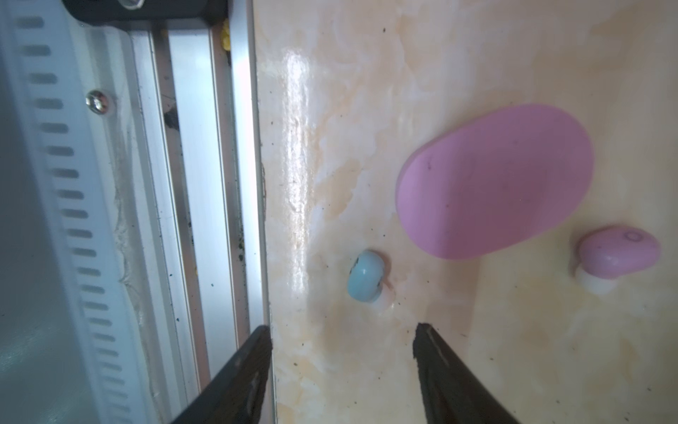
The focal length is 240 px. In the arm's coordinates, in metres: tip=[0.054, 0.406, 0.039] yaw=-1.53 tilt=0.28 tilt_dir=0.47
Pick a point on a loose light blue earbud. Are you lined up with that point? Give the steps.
Loose light blue earbud: pixel (366, 276)
Where the gripper would land: (348, 299)
Error right in the picture ≈ 0.009 m
Error up in the picture ≈ 0.020 m
Picture right, in the arm's axes = (cos(yaw), sin(yaw)) = (cos(-1.53), sin(-1.53)) = (0.041, -0.999)
Picture up, in the arm's axes = (-sin(yaw), cos(yaw)) = (0.999, 0.041)
Move = error right × picture right + error up × picture up = 0.009 × (0.041, -0.999) + 0.020 × (0.999, 0.041) = (0.020, -0.008) m
Goal = tip + move = (0.054, 0.406) + (0.020, -0.008) = (0.074, 0.398) m
Length of the move = √(0.020² + (-0.008)²) = 0.022 m
Lined up (within 0.02 m)? 0.022 ≥ 0.02, so no
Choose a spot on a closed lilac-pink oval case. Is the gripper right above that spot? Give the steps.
Closed lilac-pink oval case: pixel (495, 184)
Where the gripper would land: (348, 299)
Error right in the picture ≈ 0.048 m
Error up in the picture ≈ 0.059 m
Picture right, in the arm's axes = (cos(yaw), sin(yaw)) = (cos(-1.53), sin(-1.53)) = (0.041, -0.999)
Picture up, in the arm's axes = (-sin(yaw), cos(yaw)) = (0.999, 0.041)
Move = error right × picture right + error up × picture up = 0.048 × (0.041, -0.999) + 0.059 × (0.999, 0.041) = (0.061, -0.046) m
Goal = tip + move = (0.054, 0.406) + (0.061, -0.046) = (0.115, 0.360) m
Length of the move = √(0.061² + (-0.046)²) = 0.076 m
Lined up (within 0.02 m)? 0.076 ≥ 0.02, so no
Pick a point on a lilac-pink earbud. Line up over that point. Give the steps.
Lilac-pink earbud: pixel (620, 253)
Where the gripper would land: (348, 299)
Error right in the picture ≈ 0.101 m
Error up in the picture ≈ 0.035 m
Picture right, in the arm's axes = (cos(yaw), sin(yaw)) = (cos(-1.53), sin(-1.53)) = (0.041, -0.999)
Picture up, in the arm's axes = (-sin(yaw), cos(yaw)) = (0.999, 0.041)
Move = error right × picture right + error up × picture up = 0.101 × (0.041, -0.999) + 0.035 × (0.999, 0.041) = (0.039, -0.099) m
Goal = tip + move = (0.054, 0.406) + (0.039, -0.099) = (0.093, 0.307) m
Length of the move = √(0.039² + (-0.099)²) = 0.106 m
Lined up before the move (within 0.02 m)? 0.106 ≥ 0.02, so no
